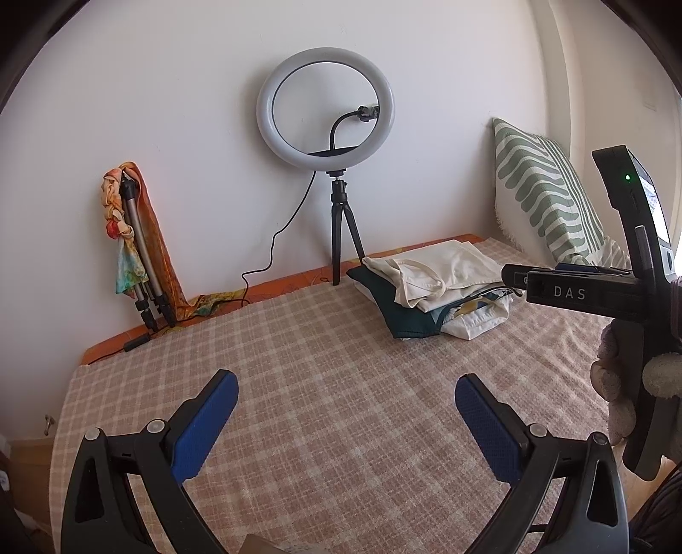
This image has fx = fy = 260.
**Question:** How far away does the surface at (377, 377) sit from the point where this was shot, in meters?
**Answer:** 0.33 m

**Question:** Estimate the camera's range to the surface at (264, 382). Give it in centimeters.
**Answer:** 33 cm

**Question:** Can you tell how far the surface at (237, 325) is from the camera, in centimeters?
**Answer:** 44 cm

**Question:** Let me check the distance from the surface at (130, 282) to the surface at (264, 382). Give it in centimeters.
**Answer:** 33 cm

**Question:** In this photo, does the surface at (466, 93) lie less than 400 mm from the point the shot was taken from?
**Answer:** no

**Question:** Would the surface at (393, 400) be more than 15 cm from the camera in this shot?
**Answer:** yes

